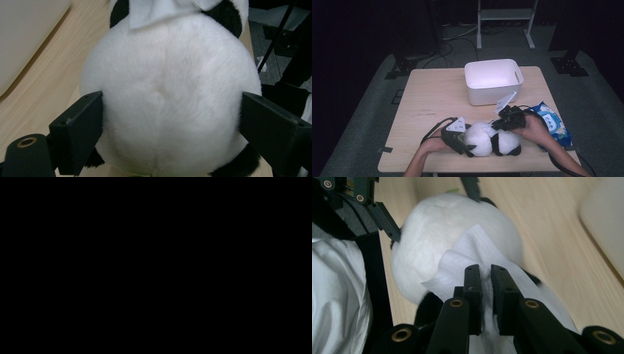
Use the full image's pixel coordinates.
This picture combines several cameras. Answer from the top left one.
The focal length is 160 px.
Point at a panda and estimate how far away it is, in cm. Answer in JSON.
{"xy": [169, 96], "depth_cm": 7.9}
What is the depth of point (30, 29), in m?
0.21
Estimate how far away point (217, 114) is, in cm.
8.0
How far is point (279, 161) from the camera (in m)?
0.06
